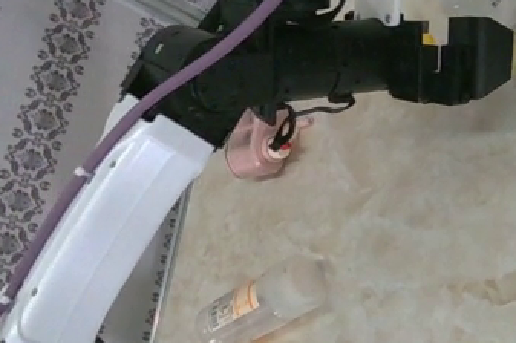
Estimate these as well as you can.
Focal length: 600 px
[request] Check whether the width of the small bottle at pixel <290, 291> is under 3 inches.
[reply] Yep.
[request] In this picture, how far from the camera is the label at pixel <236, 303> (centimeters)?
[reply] It's 62.7 centimeters away.
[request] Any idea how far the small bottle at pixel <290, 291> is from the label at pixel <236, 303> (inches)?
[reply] Roughly 2.8 inches.
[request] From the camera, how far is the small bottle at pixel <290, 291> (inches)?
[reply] Its depth is about 23.3 inches.
